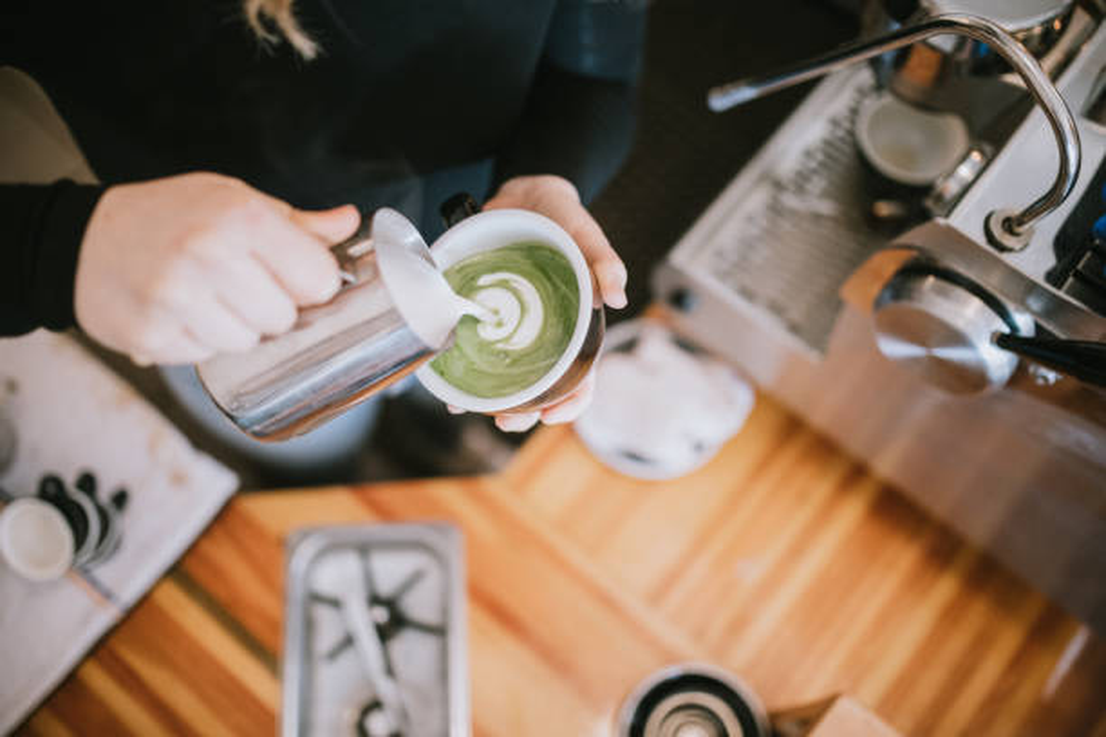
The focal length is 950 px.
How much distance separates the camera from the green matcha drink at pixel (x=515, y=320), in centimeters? 45.5cm
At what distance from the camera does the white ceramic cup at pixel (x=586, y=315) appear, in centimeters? 42.0cm
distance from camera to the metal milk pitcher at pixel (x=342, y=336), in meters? 0.388m
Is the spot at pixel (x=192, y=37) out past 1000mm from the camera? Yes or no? no
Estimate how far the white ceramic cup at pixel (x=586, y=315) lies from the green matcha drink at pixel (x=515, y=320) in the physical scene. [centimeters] 4.8cm
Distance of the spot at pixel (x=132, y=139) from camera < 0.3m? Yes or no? no
